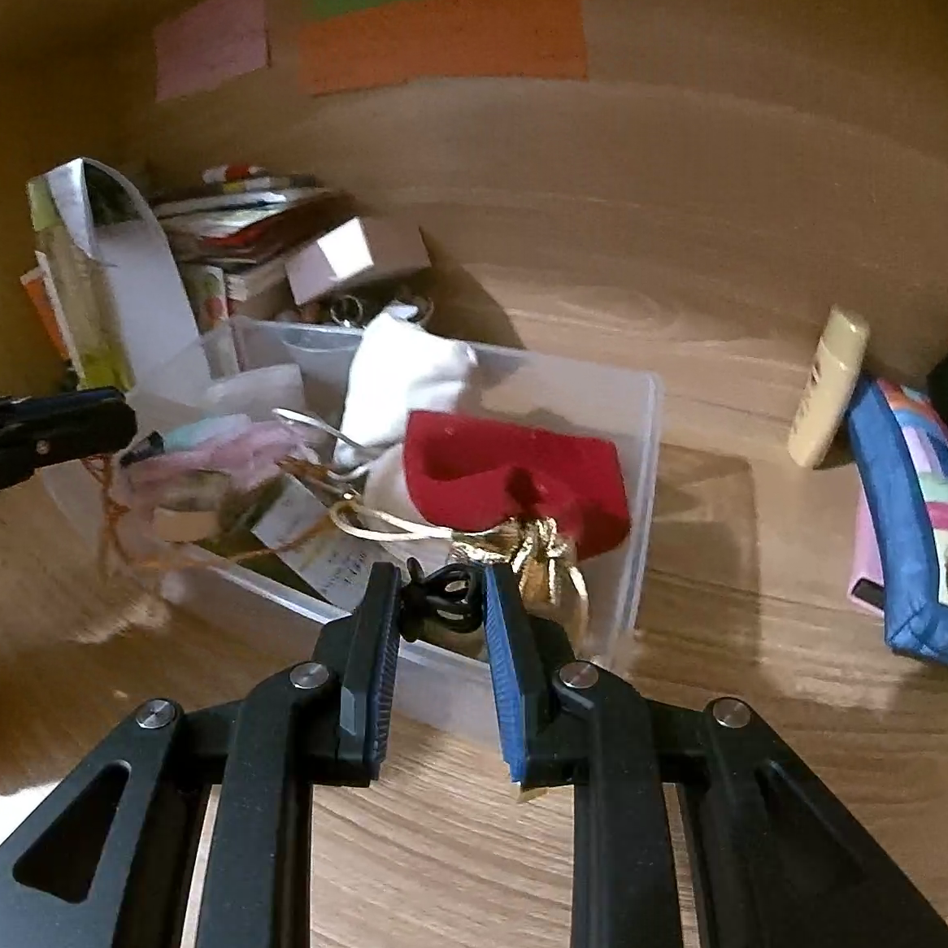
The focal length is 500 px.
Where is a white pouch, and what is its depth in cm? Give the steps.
Location: (406, 369)
Edge pixels: (382, 448), (425, 331)
Size in the image = √((425 - 382)² + (448 - 331)²) = 125 px
Physical size ≈ 4.7 cm
Distance = focal length · physical size / size in the image = 500 · 4.7 / 125 = 18.8 cm
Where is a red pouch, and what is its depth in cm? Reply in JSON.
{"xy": [460, 476], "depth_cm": 14.3}
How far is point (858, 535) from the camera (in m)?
0.203
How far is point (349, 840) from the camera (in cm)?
13.7
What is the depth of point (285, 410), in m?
0.243
